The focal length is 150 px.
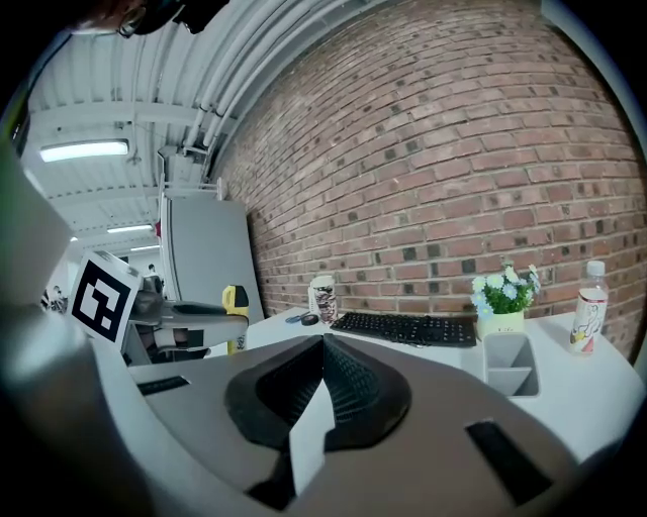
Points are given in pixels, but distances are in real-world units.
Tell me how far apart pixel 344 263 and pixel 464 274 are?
43.1 centimetres

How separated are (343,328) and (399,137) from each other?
0.684 m

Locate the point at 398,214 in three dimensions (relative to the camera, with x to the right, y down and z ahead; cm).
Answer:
(24.5, -15.6, 46.5)

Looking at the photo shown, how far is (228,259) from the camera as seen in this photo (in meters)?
0.897

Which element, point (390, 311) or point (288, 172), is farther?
point (288, 172)

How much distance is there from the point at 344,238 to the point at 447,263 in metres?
0.379

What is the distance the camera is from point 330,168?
598 mm

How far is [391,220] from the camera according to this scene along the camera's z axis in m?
0.483

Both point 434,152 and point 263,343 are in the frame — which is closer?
point 434,152

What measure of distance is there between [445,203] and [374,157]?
11.47 inches

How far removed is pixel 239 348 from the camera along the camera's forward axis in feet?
0.582

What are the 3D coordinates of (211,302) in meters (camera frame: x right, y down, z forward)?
(-0.678, 0.246, 0.785)

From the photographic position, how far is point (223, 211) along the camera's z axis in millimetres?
879

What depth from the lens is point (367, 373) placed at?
0.061m

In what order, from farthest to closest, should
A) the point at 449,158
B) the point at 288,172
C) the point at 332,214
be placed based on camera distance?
1. the point at 288,172
2. the point at 332,214
3. the point at 449,158

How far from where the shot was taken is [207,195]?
1.256 meters

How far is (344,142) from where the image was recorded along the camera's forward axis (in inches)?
21.05

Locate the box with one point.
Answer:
[507,365]
